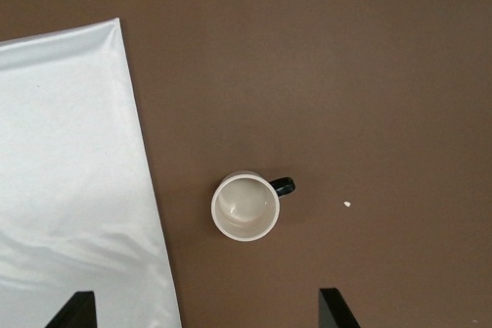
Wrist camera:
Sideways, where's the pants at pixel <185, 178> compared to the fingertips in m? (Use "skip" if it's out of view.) skip
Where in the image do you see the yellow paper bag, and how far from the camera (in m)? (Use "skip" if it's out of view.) skip
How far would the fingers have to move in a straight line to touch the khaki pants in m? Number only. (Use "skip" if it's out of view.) skip
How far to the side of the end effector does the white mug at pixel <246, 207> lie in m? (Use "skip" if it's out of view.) right: 0.035
